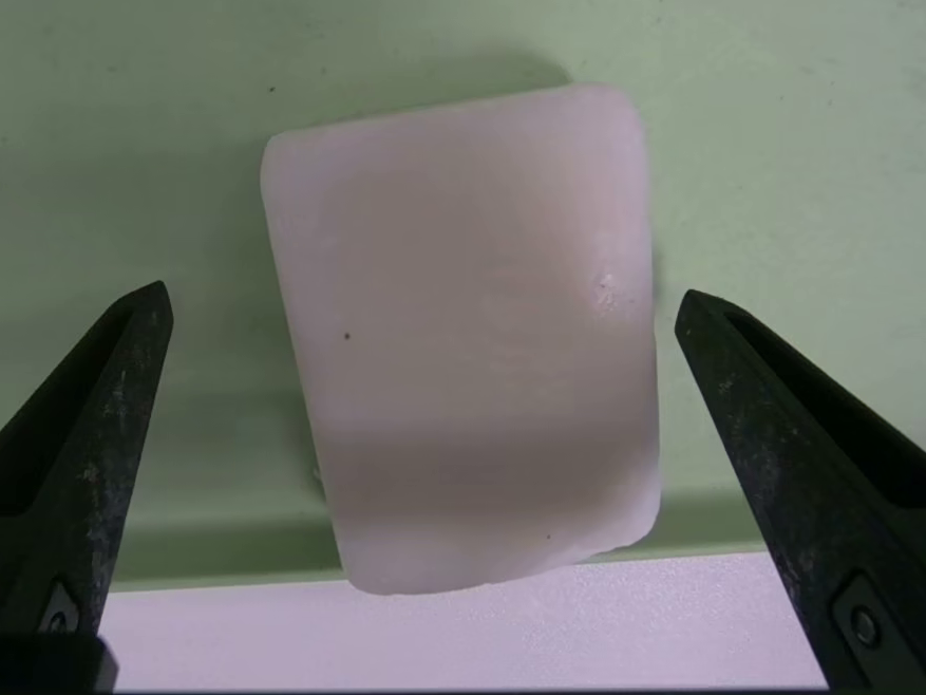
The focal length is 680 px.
- How much jaw opening does the white bar require? Use m. Leave out the unit.
= 0.058
- I need the length of the white bar. Use m. Leave out the unit.
= 0.082
- distance from camera to the white bar? Use m. Leave out the unit.
= 0.108
